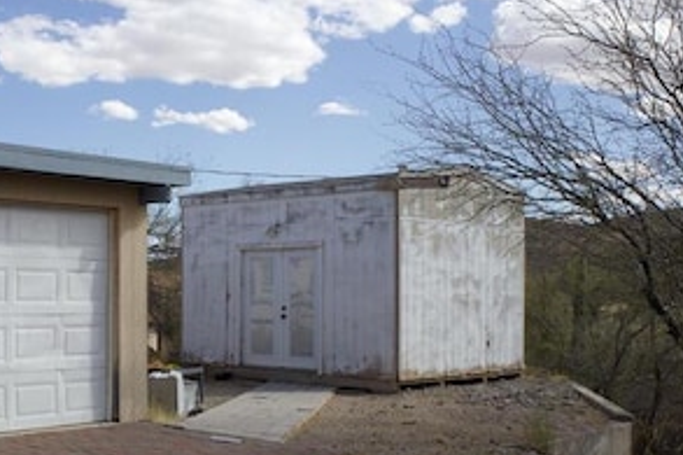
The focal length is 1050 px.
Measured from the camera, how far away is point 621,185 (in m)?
12.8

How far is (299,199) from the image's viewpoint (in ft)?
55.8

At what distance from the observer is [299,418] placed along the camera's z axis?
12634 mm

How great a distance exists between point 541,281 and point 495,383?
14.4ft

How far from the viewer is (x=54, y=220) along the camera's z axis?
35.4 ft

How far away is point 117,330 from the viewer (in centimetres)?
1127

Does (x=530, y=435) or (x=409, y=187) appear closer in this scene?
(x=530, y=435)

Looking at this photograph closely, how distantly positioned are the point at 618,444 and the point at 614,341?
4.57 meters

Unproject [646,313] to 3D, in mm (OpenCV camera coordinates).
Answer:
(3994, 1152, 14514)

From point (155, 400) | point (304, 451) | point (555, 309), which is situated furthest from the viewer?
point (555, 309)

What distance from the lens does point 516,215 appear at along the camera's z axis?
13804 mm

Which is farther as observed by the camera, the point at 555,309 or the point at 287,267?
the point at 555,309

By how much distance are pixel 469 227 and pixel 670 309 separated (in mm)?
4372

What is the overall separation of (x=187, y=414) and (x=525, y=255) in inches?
265

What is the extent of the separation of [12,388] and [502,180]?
638cm

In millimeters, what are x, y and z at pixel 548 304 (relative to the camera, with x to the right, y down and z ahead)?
(4056, 1535, 21489)

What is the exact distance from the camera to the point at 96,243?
11197mm

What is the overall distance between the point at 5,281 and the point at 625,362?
10.7m

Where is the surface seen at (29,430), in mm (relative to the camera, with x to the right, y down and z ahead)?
(-3188, 2076, 10446)

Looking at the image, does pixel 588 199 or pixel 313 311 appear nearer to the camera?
pixel 588 199

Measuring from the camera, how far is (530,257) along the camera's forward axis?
645 inches

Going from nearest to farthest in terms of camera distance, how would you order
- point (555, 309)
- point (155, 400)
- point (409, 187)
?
point (155, 400) < point (409, 187) < point (555, 309)

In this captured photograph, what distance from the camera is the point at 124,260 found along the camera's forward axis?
11351 millimetres
